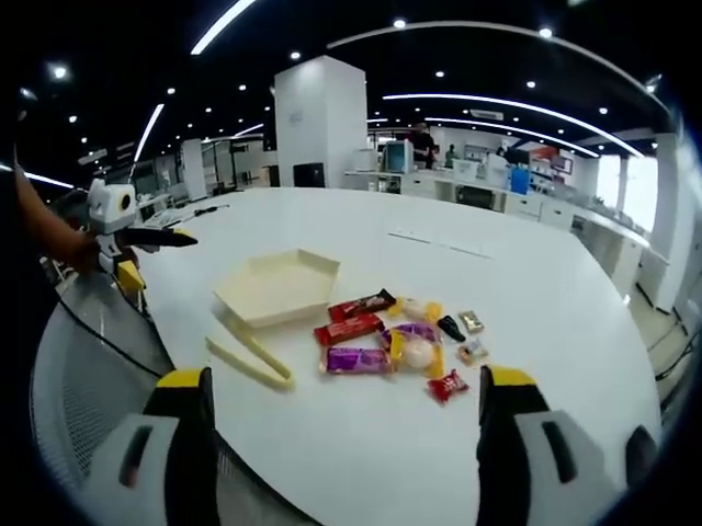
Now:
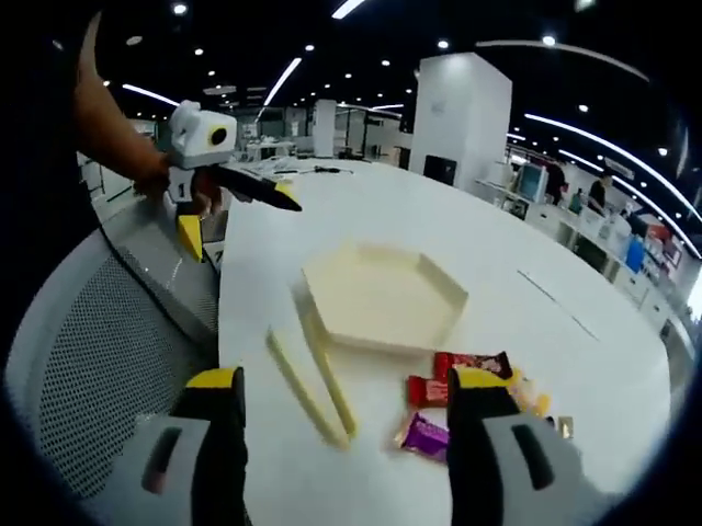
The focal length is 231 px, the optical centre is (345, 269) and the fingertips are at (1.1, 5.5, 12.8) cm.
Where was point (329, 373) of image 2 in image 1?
[258, 348]
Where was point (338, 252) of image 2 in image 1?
[235, 269]
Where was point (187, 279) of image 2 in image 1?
[131, 332]
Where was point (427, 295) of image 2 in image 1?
[310, 275]
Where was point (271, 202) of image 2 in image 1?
[175, 244]
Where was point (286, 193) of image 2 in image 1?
[185, 233]
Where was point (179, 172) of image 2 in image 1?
[104, 238]
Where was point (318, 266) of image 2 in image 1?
[225, 285]
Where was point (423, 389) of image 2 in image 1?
[327, 332]
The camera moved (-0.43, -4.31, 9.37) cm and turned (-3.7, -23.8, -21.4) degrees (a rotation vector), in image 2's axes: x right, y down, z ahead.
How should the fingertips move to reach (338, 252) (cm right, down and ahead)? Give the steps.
Same point in image 1: (235, 269)
Lens distortion: too large to triangulate
Depth by eye: about 34.8 cm
Right of the camera = (x - centre x) * depth / focal length = (338 - 345) * 34.8 / 231 = -1.1 cm
Down from the camera = (y - centre y) * depth / focal length = (252 - 269) * 34.8 / 231 = -2.6 cm
From the fingertips = (right, down, depth) - fingertips = (-1.1, -2.6, 34.8) - (1.1, 5.5, 12.8) = (-2.2, -8.1, 22.0) cm
If I closed now, would that point be between the fingertips? no
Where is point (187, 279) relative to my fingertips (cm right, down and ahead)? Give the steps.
Same point in image 1: (131, 332)
Lens distortion: too large to triangulate
Depth by eye: about 26.3 cm
Right of the camera: about -21.8 cm
Down from the camera: about 1.5 cm
From the fingertips = (right, down, depth) - fingertips = (-21.8, 1.5, 26.3) - (1.1, 5.5, 12.8) = (-22.9, -4.0, 13.5) cm
If I closed now, would that point be between the fingertips? no
